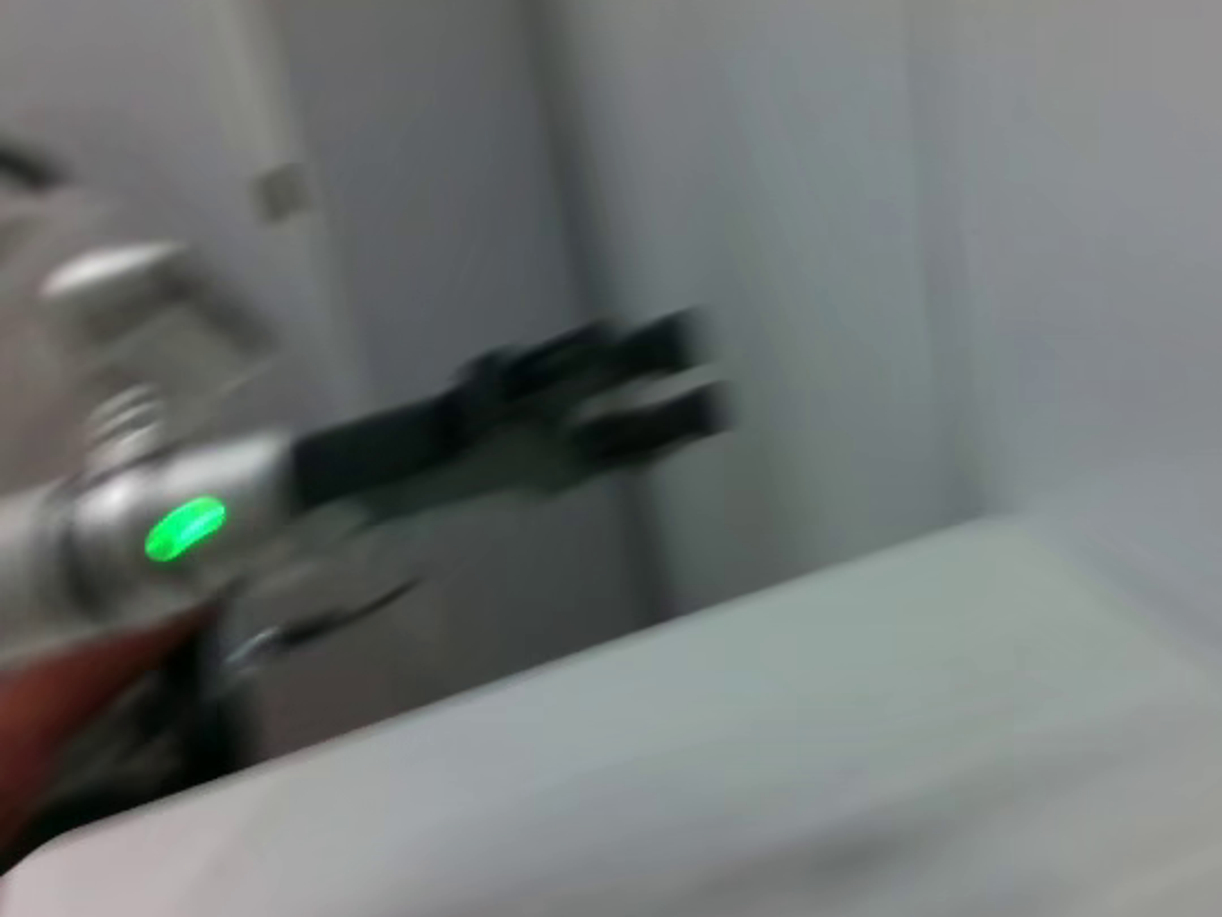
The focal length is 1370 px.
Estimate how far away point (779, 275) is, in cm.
109.1
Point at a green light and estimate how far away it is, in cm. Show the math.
Position in the image: (188, 533)
Edge pixels: (146, 554), (223, 502)
Span in the image = √((223 - 146)² + (554 - 502)²) = 93 px
Real span ≈ 3.4 cm
Distance from the camera = focal length × real span / span in the image = 1370 × 3.4 / 93 = 50.1 cm
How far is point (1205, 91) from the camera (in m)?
0.58
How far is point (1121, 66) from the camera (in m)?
0.63
